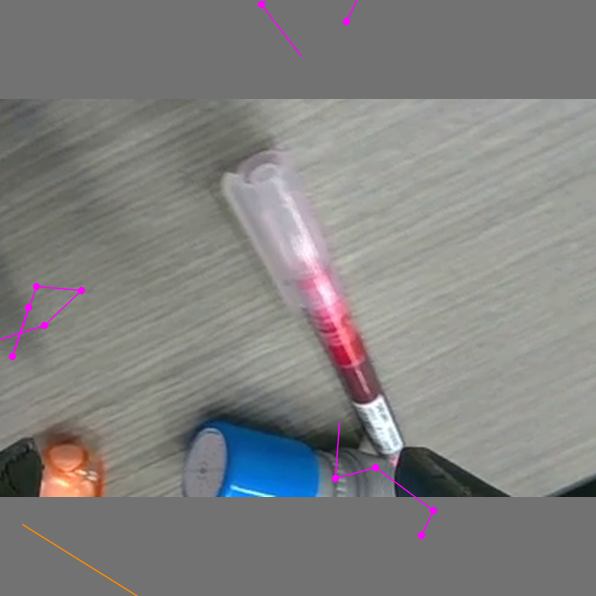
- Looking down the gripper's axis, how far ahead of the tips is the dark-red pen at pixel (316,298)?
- About 3.6 centimeters.
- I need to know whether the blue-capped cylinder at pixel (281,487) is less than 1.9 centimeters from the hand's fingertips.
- No.
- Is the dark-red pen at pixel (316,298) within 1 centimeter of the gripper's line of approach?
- No.
